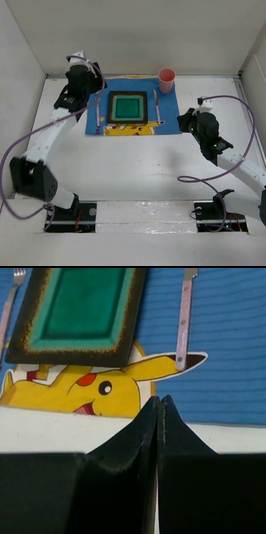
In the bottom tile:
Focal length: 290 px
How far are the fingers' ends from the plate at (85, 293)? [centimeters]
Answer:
32.1
